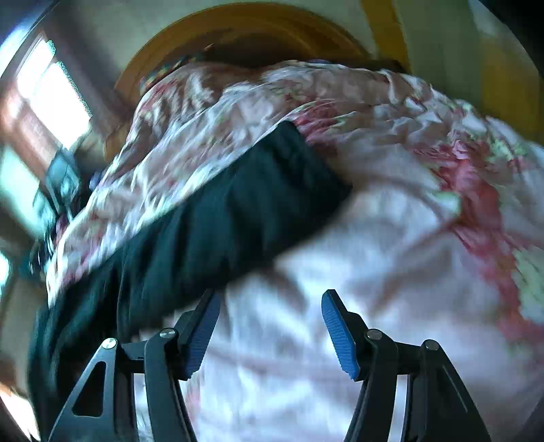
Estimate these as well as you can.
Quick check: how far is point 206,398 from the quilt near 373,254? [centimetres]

~17.1 centimetres

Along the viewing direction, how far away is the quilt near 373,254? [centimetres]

~12.3 centimetres

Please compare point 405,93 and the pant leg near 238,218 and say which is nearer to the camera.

the pant leg near 238,218

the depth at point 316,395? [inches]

~4.1 inches

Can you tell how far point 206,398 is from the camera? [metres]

~0.129 metres

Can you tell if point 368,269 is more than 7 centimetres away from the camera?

yes

